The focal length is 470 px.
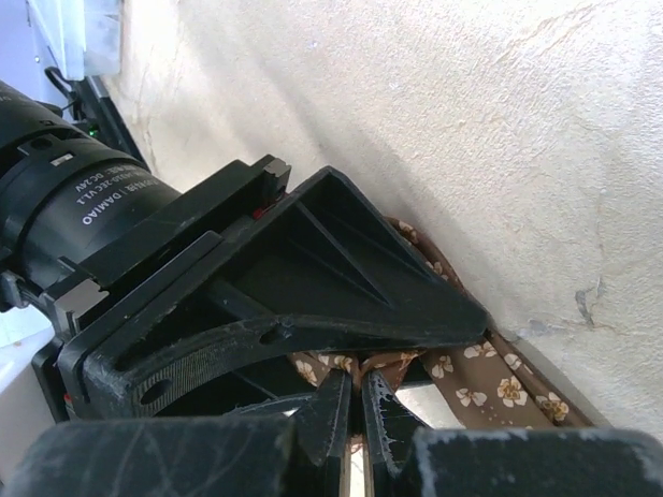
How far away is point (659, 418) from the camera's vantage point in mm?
127

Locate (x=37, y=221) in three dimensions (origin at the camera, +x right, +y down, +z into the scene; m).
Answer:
(-0.088, -0.008, 0.146)

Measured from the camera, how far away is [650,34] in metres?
0.106

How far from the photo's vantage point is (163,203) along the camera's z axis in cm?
15.2

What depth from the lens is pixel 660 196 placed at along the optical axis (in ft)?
0.372

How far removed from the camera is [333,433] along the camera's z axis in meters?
0.085

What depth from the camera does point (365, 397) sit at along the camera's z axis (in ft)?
0.362

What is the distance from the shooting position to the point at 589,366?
141 mm

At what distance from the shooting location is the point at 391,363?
0.550 ft

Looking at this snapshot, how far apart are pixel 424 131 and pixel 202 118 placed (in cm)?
20.3

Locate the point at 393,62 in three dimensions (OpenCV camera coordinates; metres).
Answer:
(0.024, -0.070, 0.175)

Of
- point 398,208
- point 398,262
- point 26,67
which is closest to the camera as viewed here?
point 398,262

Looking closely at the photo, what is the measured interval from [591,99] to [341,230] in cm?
8.7

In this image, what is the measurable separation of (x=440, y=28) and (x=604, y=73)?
58 millimetres

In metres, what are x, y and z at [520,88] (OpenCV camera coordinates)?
(0.057, -0.048, 0.137)

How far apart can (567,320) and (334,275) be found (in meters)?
0.076

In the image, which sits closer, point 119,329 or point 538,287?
point 119,329

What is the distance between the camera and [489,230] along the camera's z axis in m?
0.159

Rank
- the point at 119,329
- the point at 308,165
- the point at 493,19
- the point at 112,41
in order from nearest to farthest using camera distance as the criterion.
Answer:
the point at 119,329 < the point at 493,19 < the point at 308,165 < the point at 112,41

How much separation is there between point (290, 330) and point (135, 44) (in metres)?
0.357

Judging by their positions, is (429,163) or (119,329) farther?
(429,163)

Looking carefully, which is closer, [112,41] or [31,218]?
[31,218]
